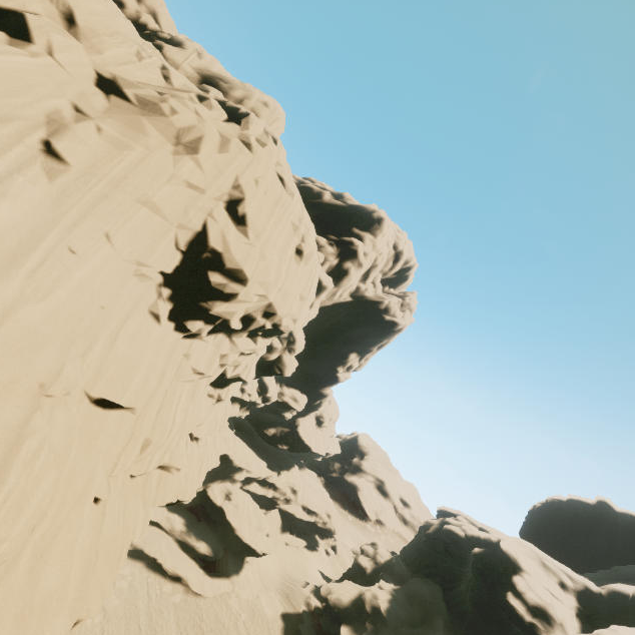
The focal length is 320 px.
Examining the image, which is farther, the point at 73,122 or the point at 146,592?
the point at 146,592

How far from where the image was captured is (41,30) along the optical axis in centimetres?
1065

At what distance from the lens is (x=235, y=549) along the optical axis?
3427 cm

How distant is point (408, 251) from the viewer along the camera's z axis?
46.8 m

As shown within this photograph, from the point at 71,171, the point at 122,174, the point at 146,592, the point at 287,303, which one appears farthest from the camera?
the point at 146,592

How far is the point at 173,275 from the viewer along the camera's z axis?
13.6 meters

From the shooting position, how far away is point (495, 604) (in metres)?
30.1

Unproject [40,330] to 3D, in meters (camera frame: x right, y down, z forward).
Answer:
(-6.33, 0.28, 7.31)

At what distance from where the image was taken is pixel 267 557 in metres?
41.1

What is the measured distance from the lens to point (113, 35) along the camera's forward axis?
45.3ft

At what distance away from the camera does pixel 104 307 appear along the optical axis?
10.5 m

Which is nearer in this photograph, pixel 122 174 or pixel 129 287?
pixel 122 174

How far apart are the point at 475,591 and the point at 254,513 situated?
2443 cm

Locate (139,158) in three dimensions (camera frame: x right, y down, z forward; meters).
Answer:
(-5.68, -5.08, 10.23)

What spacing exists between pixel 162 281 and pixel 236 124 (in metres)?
10.2

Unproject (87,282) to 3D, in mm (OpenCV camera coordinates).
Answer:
(-6900, -1043, 9605)

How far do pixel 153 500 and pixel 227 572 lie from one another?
27101 mm

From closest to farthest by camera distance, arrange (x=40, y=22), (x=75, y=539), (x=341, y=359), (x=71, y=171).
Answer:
(x=75, y=539)
(x=71, y=171)
(x=40, y=22)
(x=341, y=359)

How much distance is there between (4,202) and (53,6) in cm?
1126

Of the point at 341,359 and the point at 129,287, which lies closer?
the point at 129,287

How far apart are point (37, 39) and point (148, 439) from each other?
45.8ft

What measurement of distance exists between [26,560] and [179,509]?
3514 centimetres

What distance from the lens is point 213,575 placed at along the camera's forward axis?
1244 inches
